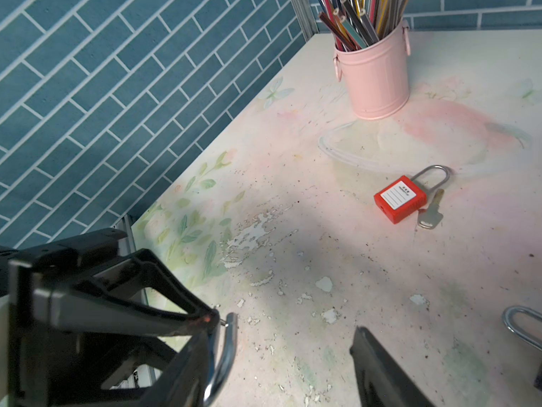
How far to the left or right of where the gripper is pointing is the loose key at (431, 212)? Answer in a sentence.
Answer: Taken left-right from the claw, the loose key at (431, 212) is located 18.6 cm to the right.
What is the forward (approach-axis) distance from the jaw tips to the loose key at (431, 212)? Answer in a sentence.
Answer: In the pointing direction, the distance still to close between the jaws and the loose key at (431, 212) is 18.6 cm.
